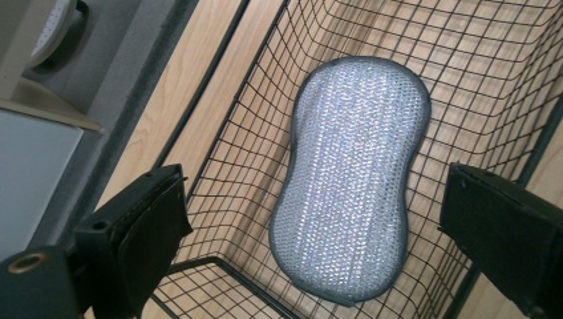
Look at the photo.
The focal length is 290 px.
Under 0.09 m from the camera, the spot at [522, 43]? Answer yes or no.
no
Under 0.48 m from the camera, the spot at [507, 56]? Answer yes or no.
yes
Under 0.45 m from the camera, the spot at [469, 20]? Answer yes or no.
yes
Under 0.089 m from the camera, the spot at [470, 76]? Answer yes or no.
no
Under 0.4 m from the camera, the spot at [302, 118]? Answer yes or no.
yes
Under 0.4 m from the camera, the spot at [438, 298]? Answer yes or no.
yes
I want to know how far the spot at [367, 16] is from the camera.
about 0.240 m
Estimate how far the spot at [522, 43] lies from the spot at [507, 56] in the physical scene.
about 0.011 m
